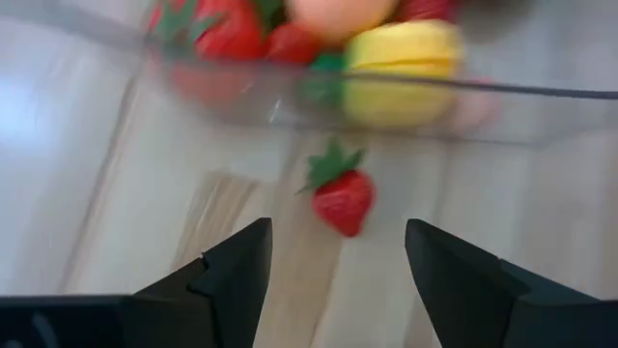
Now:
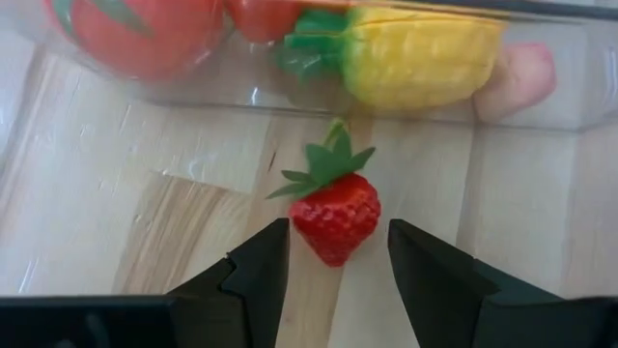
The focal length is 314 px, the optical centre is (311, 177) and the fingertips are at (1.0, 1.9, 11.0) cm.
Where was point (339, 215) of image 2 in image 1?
[344, 197]
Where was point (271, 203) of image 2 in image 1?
[291, 192]
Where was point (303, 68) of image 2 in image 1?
[316, 98]
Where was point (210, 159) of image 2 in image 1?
[248, 160]
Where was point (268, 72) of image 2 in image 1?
[292, 100]
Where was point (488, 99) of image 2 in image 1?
[452, 120]
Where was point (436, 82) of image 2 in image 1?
[408, 109]
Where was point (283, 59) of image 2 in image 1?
[302, 92]
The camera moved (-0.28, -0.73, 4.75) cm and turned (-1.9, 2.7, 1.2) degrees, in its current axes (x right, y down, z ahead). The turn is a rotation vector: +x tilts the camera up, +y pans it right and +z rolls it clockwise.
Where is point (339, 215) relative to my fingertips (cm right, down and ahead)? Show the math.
In image 1: (344, 197)
Lens distortion: small
With the camera's turn undone = (344, 197) rotated by (1.9, -2.7, -1.2) degrees = (329, 186)
Disparity in y = 186 − 215 = -29 px
Pixels from centre = 186 − 177 = 9 px
Depth = (focal length × move down − pixels from centre × move ahead) ÷ disparity = (314 × (-0.73) − 9 × 4.75) ÷ (-29) = (-229.22 − 42.75) ÷ (-29) = -271.97 ÷ (-29) = 9.4 cm
Right of the camera = (x − centre x) × depth ÷ focal length = (339 − 311) × 9.4 ÷ 314 = 0.8 cm
Down from the camera = (y − centre y) × depth ÷ focal length = (215 − 177) × 9.4 ÷ 314 = 1.1 cm
From the fingertips = (right, down, depth) − fingertips = (0.8, 1.1, 9.4) − (1.0, 1.9, 11.0) = (-0.2, -0.8, -1.6) cm
Between the fingers? maybe
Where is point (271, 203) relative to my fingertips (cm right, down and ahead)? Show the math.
In image 1: (291, 192)
Lens distortion: small
With the camera's turn undone = (291, 192) rotated by (1.9, -2.7, -1.2) degrees = (276, 182)
Disparity in y = 182 − 203 = -21 px
Pixels from centre = 182 − 177 = 5 px
Depth = (focal length × move down − pixels from centre × move ahead) ÷ disparity = (314 × (-0.73) − 5 × 4.75) ÷ (-21) = (-229.22 − 23.75) ÷ (-21) = -252.97 ÷ (-21) = 12.0 cm
Right of the camera = (x − centre x) × depth ÷ focal length = (271 − 311) × 12.0 ÷ 314 = -1.5 cm
Down from the camera = (y − centre y) × depth ÷ focal length = (203 − 177) × 12.0 ÷ 314 = 1.0 cm
From the fingertips = (right, down, depth) − fingertips = (-1.5, 1.0, 12.0) − (1.0, 1.9, 11.0) = (-2.5, -0.9, 1.0) cm
Between the fingers? maybe
